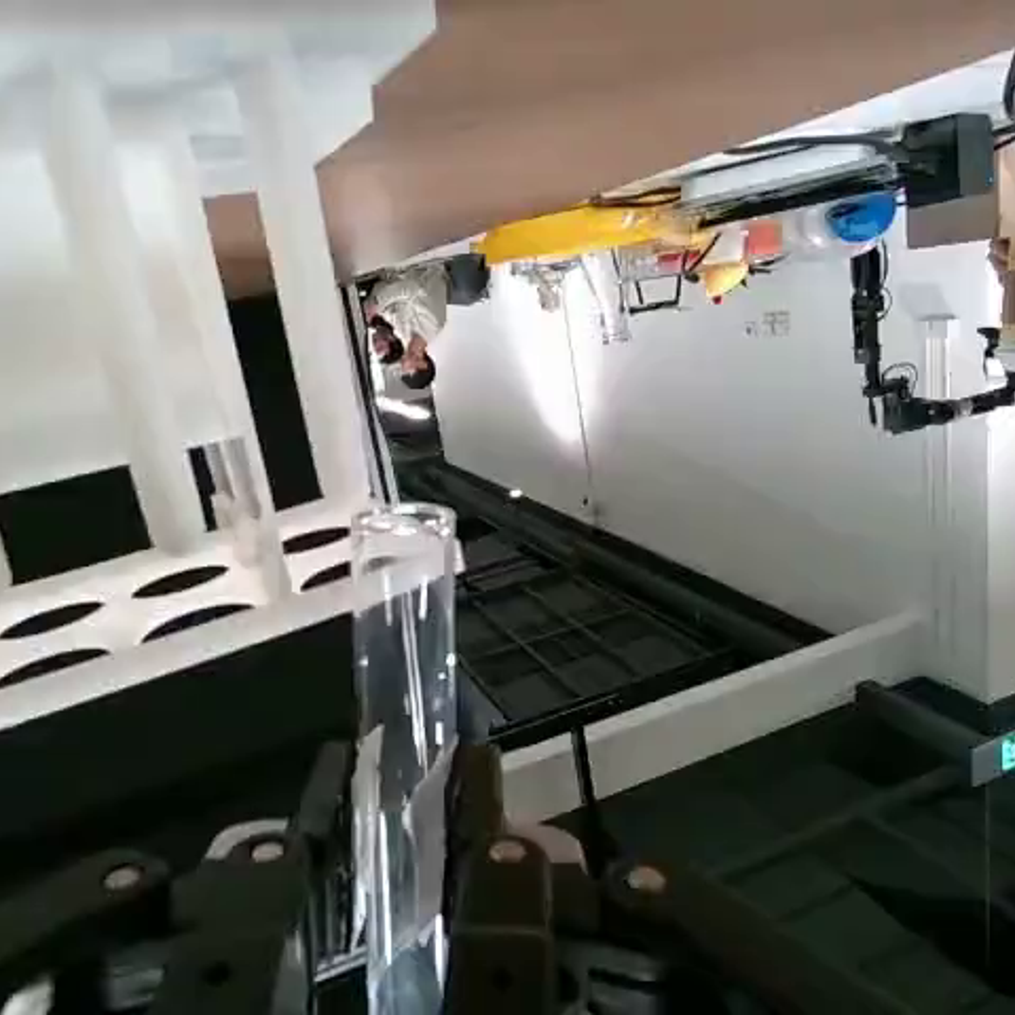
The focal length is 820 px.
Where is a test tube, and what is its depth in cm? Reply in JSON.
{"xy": [402, 540], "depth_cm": 13.2}
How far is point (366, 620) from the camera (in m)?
0.135
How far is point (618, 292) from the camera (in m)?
1.036
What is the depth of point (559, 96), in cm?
21.4
